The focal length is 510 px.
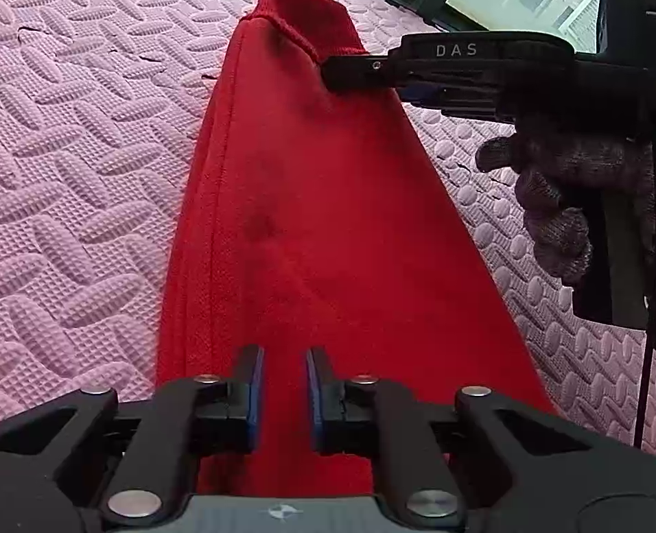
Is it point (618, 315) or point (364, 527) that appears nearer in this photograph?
point (364, 527)

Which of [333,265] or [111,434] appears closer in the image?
[111,434]

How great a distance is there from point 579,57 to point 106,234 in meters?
0.225

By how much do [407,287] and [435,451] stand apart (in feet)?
0.431

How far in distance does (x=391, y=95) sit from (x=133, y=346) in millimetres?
195

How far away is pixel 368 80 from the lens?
0.869 ft

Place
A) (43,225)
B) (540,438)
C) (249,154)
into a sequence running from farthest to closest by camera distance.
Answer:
(249,154) > (43,225) > (540,438)

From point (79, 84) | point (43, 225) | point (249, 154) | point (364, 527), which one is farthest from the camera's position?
point (79, 84)

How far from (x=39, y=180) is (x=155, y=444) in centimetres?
15.5

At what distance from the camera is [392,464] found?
72mm

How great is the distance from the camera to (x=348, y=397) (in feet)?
0.360

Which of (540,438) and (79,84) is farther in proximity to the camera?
(79,84)

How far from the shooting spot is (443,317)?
0.675 feet

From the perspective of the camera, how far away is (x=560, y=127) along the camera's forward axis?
0.749 feet

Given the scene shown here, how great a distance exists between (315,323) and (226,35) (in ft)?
0.757

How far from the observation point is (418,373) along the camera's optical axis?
0.188 m

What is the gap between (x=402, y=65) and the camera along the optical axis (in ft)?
0.789

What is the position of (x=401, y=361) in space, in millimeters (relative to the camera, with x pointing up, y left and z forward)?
(-35, -28, 186)

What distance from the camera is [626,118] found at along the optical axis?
208 mm

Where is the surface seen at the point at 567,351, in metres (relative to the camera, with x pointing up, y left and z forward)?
(-0.057, -0.159, 0.309)

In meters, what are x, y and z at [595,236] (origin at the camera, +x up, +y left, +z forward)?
(0.013, -0.136, 0.234)

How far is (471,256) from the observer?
0.231m

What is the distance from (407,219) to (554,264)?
8.5cm
